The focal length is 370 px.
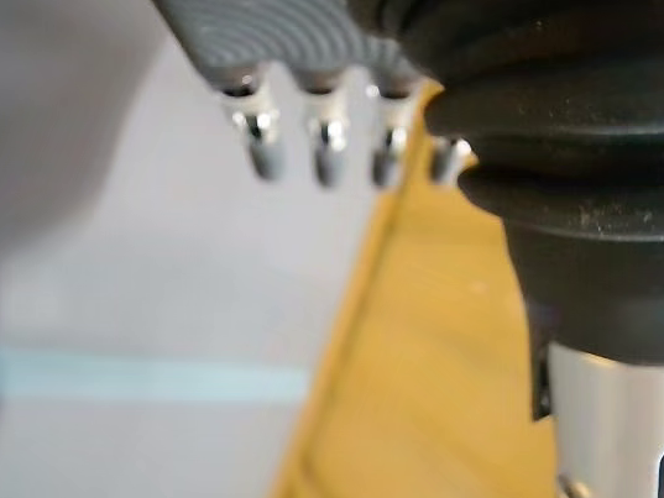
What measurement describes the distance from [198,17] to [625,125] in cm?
14.1

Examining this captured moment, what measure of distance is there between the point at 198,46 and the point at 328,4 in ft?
0.175

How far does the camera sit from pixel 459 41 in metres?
0.099

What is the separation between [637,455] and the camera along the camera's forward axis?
0.591ft

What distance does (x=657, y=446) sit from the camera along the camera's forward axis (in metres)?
0.174

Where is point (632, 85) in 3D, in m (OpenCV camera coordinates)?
(0.074, -0.040, 0.091)

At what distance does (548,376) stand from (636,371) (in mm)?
37

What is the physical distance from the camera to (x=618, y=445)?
0.599 feet

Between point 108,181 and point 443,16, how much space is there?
0.745 m

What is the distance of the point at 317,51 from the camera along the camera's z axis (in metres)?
0.158

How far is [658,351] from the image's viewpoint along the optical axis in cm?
17.3

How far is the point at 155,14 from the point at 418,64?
2.549ft

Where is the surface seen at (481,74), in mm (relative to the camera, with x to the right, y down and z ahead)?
(40, -46, 99)

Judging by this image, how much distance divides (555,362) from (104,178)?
29.94 inches

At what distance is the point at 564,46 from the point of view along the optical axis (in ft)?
0.339

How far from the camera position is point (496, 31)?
0.092 m

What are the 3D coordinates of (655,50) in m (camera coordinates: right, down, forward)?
(0.077, -0.047, 0.087)

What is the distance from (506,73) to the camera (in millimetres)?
106
